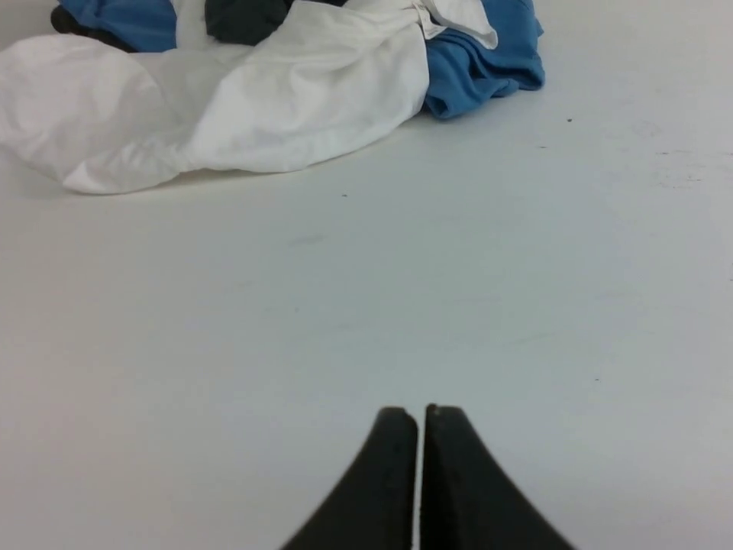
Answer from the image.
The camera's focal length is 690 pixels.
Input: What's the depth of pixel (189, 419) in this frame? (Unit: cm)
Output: 28.6 centimetres
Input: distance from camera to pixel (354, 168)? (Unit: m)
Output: 0.438 metres
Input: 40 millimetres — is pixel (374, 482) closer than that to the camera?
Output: nope
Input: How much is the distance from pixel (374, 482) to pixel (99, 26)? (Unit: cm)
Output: 56.6 centimetres
